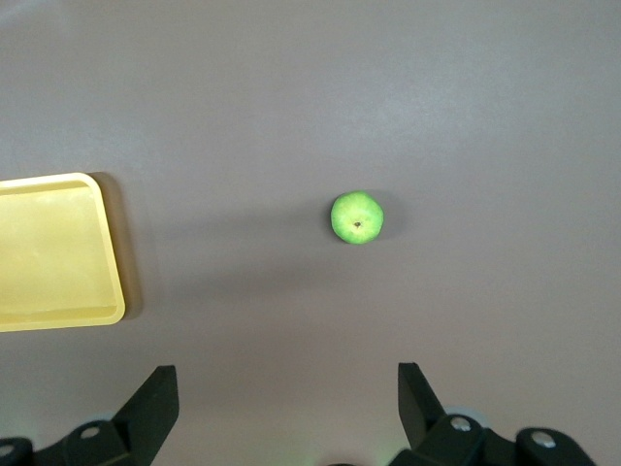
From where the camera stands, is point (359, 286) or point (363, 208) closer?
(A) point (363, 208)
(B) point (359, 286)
(A)
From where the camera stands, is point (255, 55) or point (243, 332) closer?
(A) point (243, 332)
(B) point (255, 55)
(B)
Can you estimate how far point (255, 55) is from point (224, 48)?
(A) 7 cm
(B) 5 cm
(B)
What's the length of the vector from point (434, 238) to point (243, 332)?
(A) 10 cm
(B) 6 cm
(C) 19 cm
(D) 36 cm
(D)
